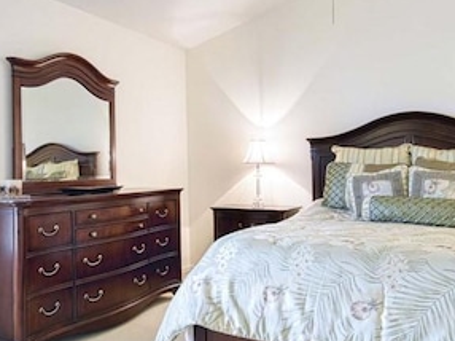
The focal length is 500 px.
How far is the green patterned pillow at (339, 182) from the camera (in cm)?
403.9
